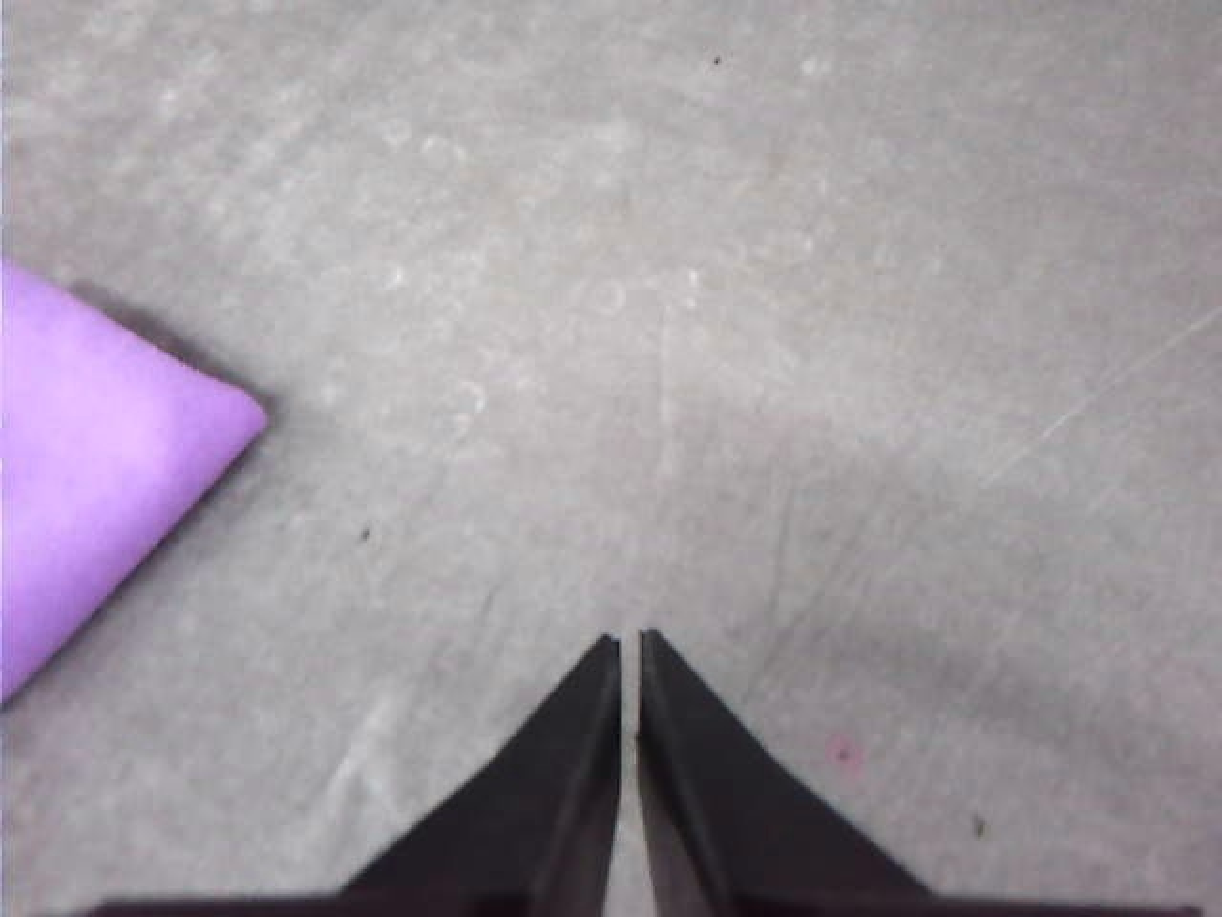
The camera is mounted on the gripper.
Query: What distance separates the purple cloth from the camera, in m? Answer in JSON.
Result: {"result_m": 0.259}
